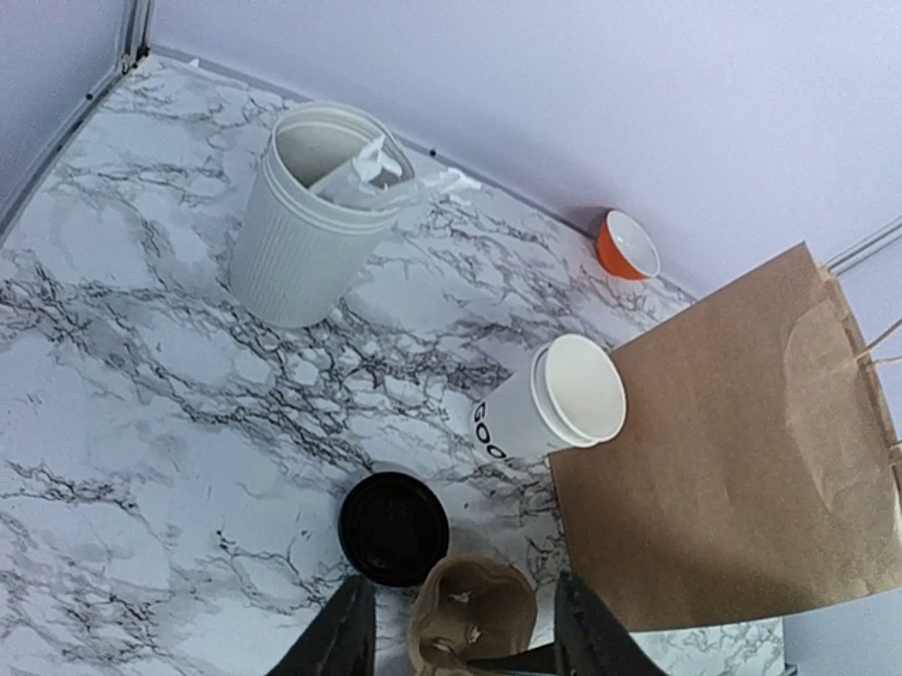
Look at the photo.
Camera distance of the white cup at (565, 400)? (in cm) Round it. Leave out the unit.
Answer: 35
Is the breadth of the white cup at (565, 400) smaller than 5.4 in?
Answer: Yes.
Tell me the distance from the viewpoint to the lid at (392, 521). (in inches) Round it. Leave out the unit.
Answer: 14
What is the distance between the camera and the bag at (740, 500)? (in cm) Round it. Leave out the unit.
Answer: 30
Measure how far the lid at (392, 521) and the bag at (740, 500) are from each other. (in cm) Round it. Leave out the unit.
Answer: 27
